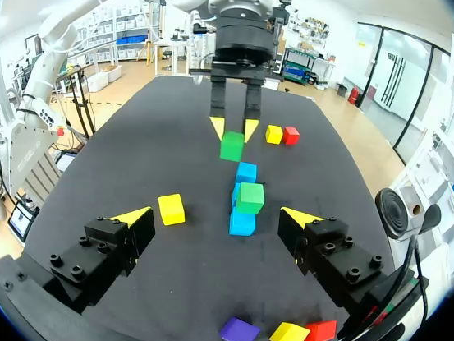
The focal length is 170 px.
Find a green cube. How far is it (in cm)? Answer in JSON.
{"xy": [251, 196], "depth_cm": 20.3}
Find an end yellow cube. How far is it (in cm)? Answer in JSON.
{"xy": [275, 132], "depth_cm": 37.7}
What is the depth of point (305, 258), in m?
0.065
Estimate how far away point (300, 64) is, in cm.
362.1
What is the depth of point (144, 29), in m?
3.275
